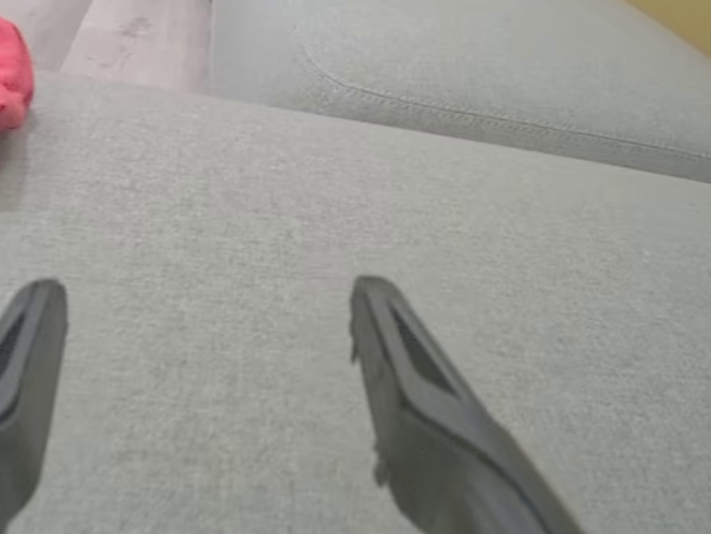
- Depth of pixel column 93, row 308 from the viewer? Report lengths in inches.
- Maybe 8.8 inches.
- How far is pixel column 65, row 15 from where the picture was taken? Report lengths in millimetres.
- 1416 millimetres from the camera.
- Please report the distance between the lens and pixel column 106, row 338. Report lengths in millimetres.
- About 216 millimetres.
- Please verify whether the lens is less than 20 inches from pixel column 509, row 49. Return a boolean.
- false
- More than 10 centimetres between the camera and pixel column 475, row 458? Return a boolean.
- false
